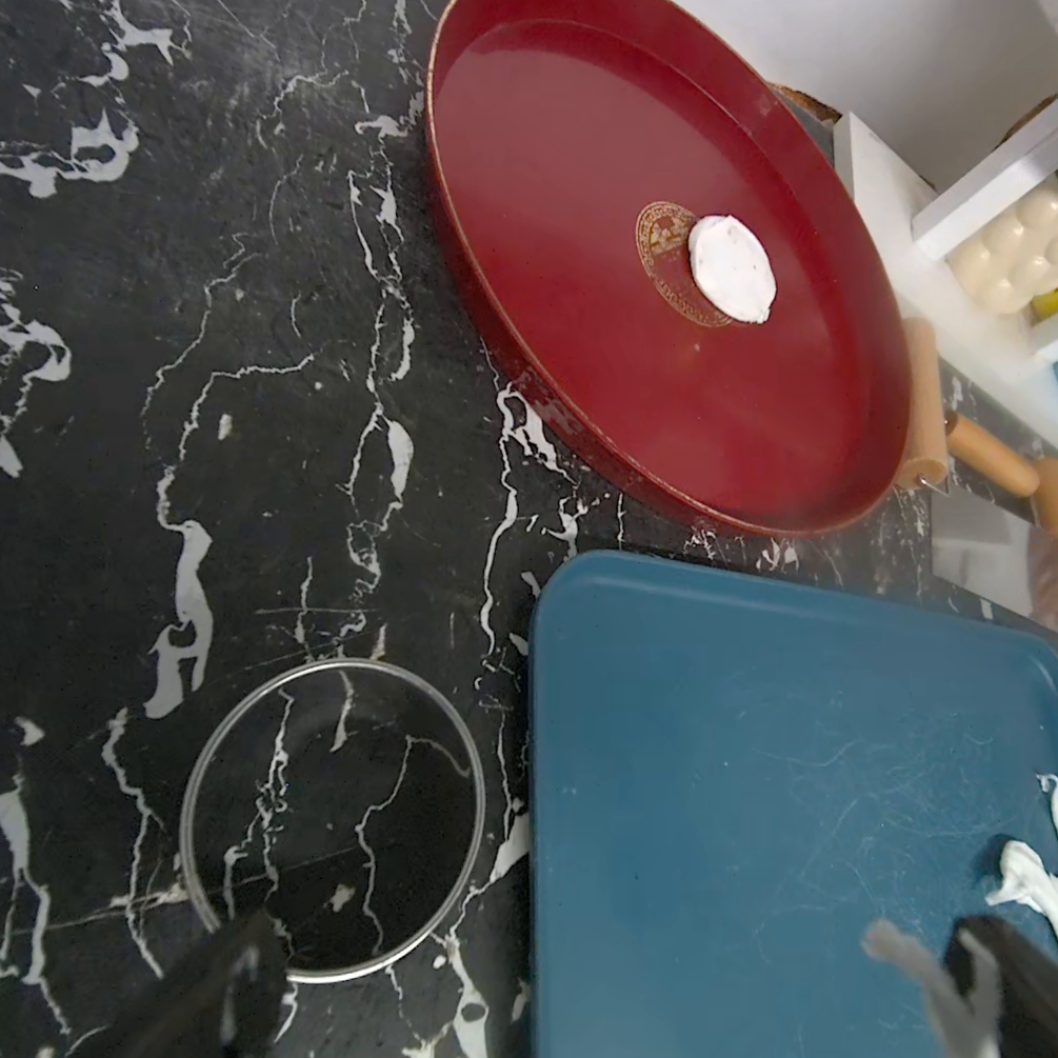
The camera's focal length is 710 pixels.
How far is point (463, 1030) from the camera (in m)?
0.201
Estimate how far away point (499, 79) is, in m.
0.332
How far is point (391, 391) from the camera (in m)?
0.251
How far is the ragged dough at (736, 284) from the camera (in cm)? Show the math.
Actual size ~ 5.9 cm
Opposite edges: (709, 216), (752, 323)
Size in pixels = sqrt((752 - 709)**2 + (323 - 216)**2) = 115 px
Distance from the camera = focal length * actual size / size in pixels = 710 * 5.9 / 115 = 36.4 cm
